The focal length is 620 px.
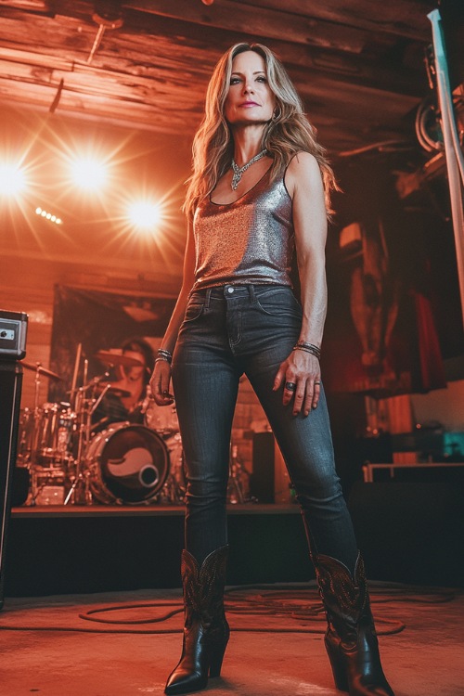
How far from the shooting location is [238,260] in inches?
62.4

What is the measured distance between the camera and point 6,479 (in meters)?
2.60

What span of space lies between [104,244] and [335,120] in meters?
4.32

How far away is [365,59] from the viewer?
3.85m

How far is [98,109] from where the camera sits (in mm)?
4551

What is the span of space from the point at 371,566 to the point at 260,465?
2762mm

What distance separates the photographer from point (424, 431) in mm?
6582

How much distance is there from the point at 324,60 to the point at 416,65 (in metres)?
0.57

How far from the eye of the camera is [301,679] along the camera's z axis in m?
1.59

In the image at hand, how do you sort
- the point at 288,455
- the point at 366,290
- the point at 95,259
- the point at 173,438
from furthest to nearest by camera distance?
the point at 95,259, the point at 173,438, the point at 366,290, the point at 288,455

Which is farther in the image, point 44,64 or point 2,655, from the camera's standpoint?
point 44,64

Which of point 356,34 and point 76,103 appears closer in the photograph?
point 356,34

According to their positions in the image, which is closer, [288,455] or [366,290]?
[288,455]

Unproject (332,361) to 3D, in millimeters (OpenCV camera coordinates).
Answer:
(725, 97, 4430)

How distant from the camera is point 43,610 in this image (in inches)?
105

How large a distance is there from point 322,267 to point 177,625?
154cm

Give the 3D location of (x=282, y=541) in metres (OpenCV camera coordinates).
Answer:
(0.29, 1.11, 3.52)

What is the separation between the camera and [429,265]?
13.5 ft

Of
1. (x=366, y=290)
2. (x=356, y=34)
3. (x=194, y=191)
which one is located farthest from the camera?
(x=366, y=290)

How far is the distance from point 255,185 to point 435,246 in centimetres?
284

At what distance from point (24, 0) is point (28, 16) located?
0.59 ft

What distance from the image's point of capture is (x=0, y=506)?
8.49ft

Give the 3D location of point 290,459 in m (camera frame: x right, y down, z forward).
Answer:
(0.14, 0.27, 1.47)
